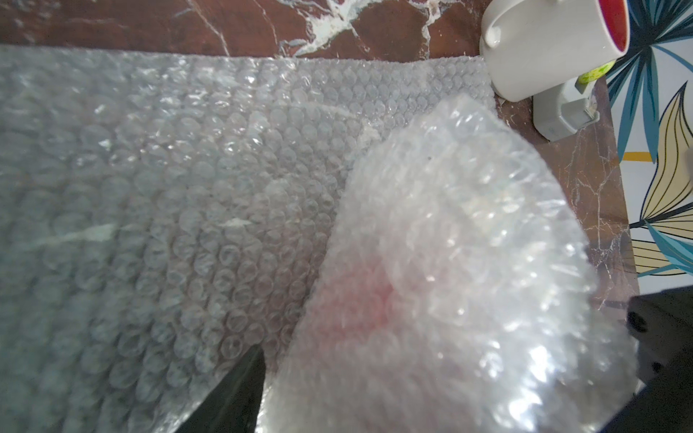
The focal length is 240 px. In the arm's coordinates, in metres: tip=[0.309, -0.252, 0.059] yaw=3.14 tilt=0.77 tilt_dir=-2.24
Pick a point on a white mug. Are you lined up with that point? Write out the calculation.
White mug: pixel (545, 41)
Where the gripper would land if it went straight down: (305, 322)
Offset right in the image: about 0.178 m
Offset up in the image: about 0.188 m
Image right, in the arm's axes = (cos(yaw), sin(yaw)) = (cos(3.14), sin(3.14)) = (-1.000, 0.002)
Image up, in the arm's axes = (-sin(yaw), cos(yaw)) = (-0.002, -1.000)
Move = offset right * image right + offset up * image up = 0.178 * (-1.000, 0.002) + 0.188 * (-0.002, -1.000) = (-0.178, -0.188) m
New position = tip + move = (0.309, -0.252) + (-0.178, -0.188) = (0.131, -0.440) m
Distance to move = sqrt((-0.178)^2 + (-0.188)^2) = 0.259 m
Lined up (within 0.02 m)? 0.259 >= 0.02, so no
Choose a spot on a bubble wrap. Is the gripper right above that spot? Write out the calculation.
Bubble wrap: pixel (174, 164)
Where the gripper would land if it went straight down: (305, 322)
Offset right in the image: about -0.062 m
Offset up in the image: about 0.073 m
Image right, in the arm's axes = (cos(yaw), sin(yaw)) = (cos(3.14), sin(3.14)) = (-1.000, 0.002)
Image up, in the arm's axes = (-sin(yaw), cos(yaw)) = (-0.002, -1.000)
Move = offset right * image right + offset up * image up = -0.062 * (-1.000, 0.002) + 0.073 * (-0.002, -1.000) = (0.062, -0.073) m
New position = tip + move = (0.309, -0.252) + (0.062, -0.073) = (0.371, -0.325) m
Distance to move = sqrt(0.062^2 + (-0.073)^2) = 0.096 m
Lined up (within 0.02 m)? 0.096 >= 0.02, so no
